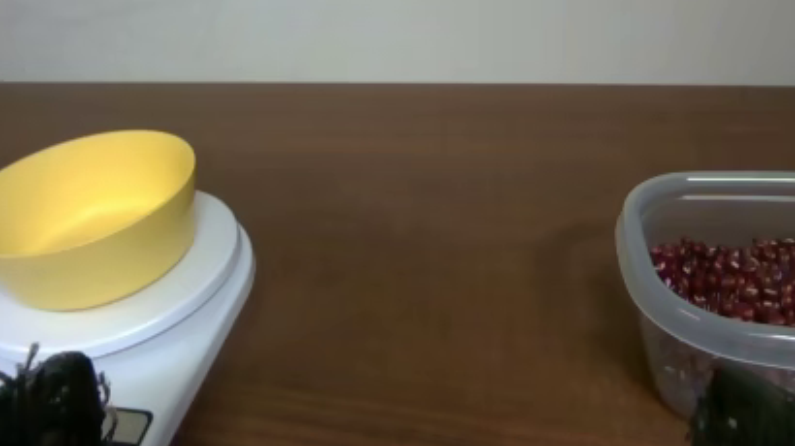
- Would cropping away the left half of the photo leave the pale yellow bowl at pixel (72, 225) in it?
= no
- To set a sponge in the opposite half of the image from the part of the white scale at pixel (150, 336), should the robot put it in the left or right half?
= right
